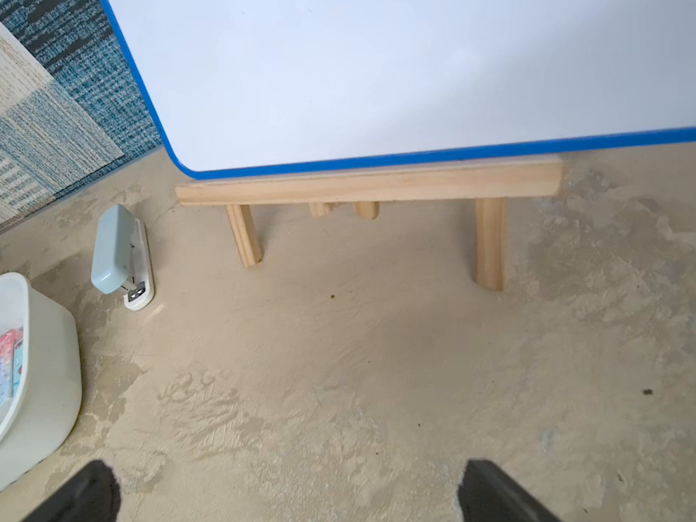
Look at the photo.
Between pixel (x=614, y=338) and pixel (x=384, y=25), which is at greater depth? pixel (x=614, y=338)
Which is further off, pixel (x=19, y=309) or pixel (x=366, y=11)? pixel (x=19, y=309)
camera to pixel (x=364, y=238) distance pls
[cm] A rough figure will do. 29
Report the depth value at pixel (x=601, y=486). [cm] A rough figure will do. 19
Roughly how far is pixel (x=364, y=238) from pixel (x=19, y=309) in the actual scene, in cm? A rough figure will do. 34
